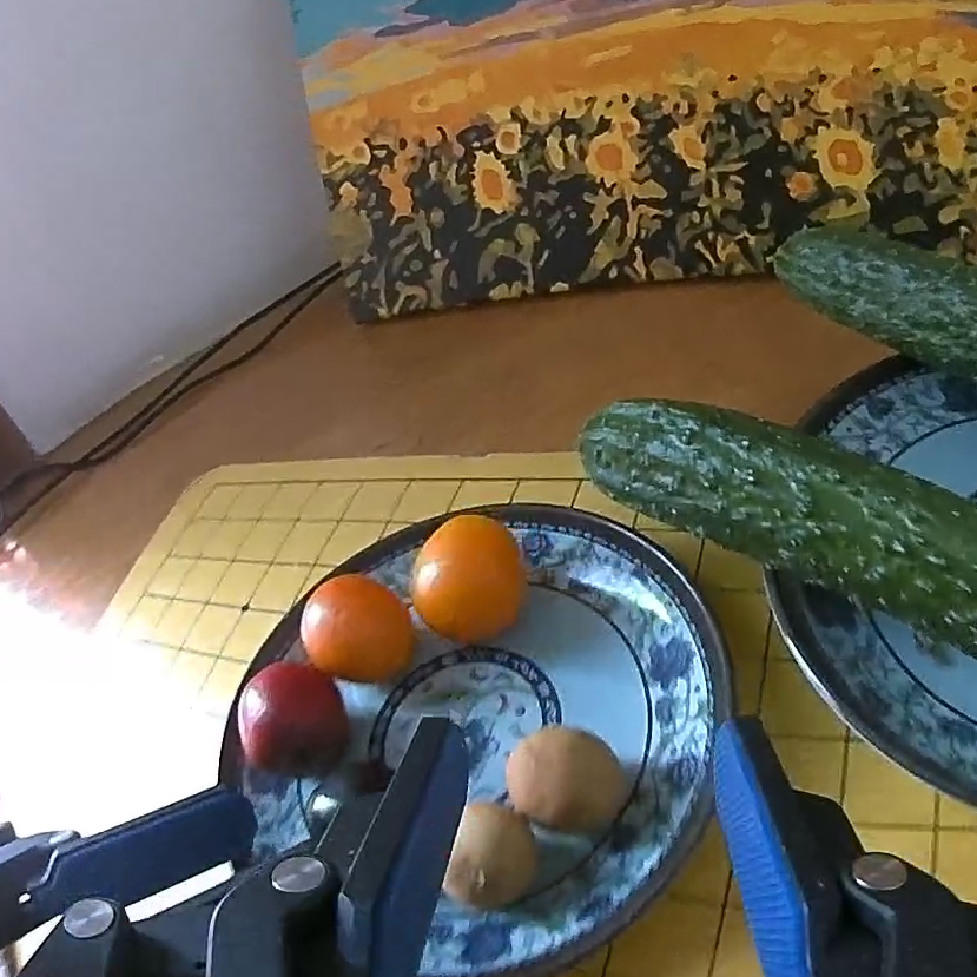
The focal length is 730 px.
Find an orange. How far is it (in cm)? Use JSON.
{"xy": [472, 573], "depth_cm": 19.1}
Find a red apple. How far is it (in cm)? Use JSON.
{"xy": [295, 727], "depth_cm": 17.6}
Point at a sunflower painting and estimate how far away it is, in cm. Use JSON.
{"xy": [628, 20], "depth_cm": 27.5}
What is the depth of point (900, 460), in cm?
21.6
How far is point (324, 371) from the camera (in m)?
0.373
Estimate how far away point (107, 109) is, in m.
0.328
